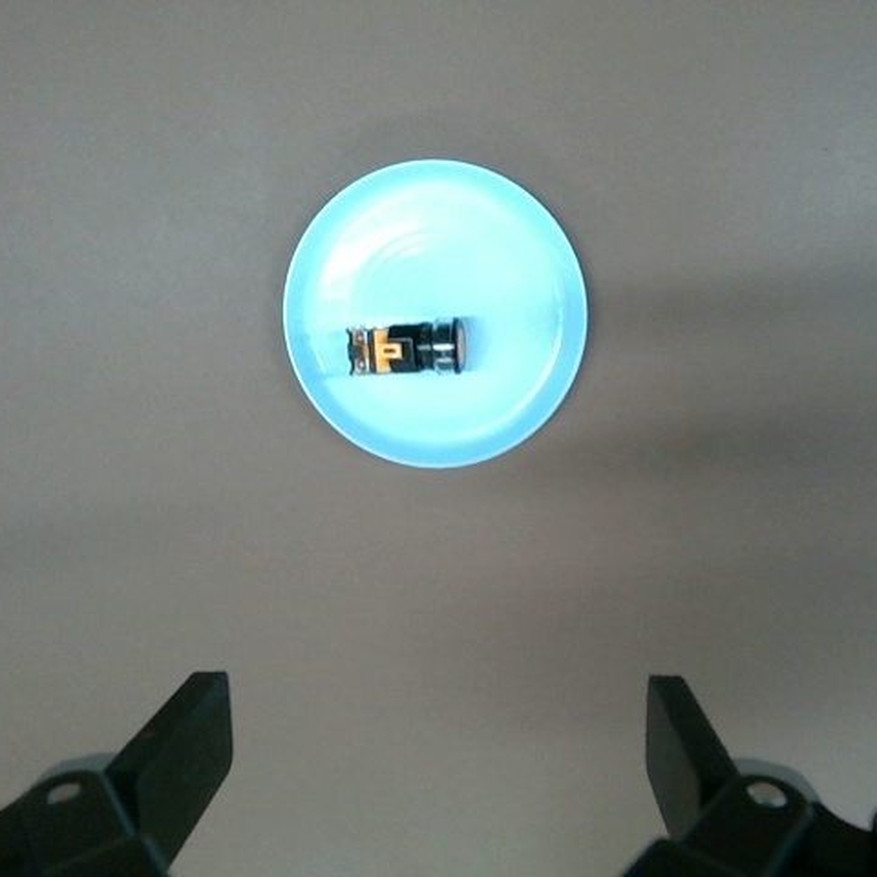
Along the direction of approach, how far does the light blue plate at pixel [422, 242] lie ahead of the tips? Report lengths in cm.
about 28.4 cm
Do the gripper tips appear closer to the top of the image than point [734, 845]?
yes
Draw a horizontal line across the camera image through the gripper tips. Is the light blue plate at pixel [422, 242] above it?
yes
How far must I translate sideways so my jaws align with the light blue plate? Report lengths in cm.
left 2.7 cm
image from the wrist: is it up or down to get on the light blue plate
up
